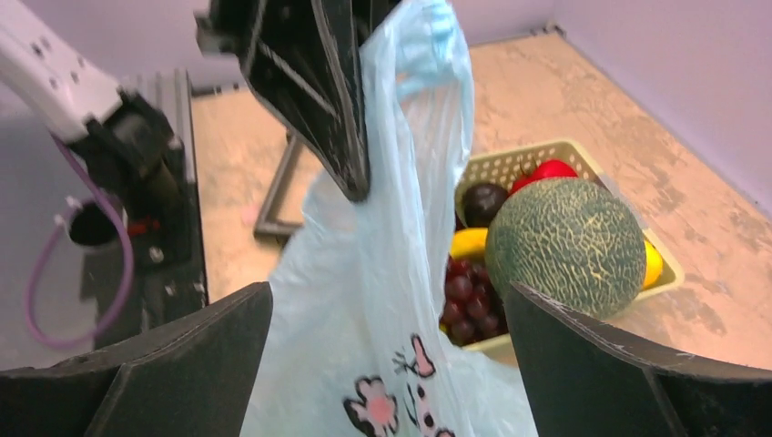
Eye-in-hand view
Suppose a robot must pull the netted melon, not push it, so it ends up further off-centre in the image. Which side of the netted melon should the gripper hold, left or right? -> right
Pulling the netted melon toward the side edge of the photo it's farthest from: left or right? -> left
